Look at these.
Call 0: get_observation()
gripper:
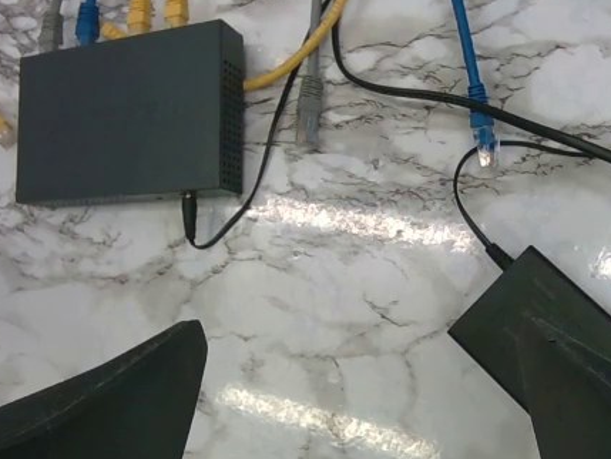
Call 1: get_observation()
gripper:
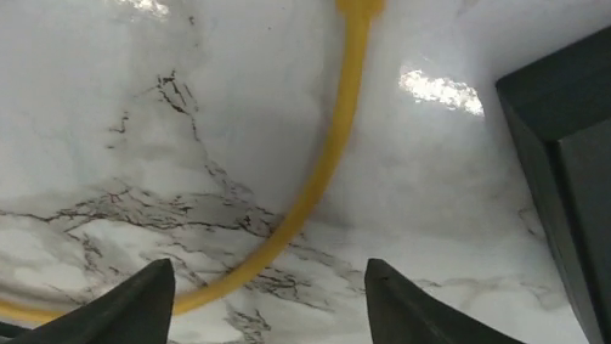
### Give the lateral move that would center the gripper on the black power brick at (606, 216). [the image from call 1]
81 mm to the right

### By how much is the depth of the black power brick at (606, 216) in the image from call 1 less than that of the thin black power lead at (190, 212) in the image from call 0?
222 mm

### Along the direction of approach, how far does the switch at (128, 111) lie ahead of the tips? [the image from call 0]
209 mm

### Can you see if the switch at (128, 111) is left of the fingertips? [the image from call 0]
Yes

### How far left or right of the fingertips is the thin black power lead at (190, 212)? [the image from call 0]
107 mm to the left

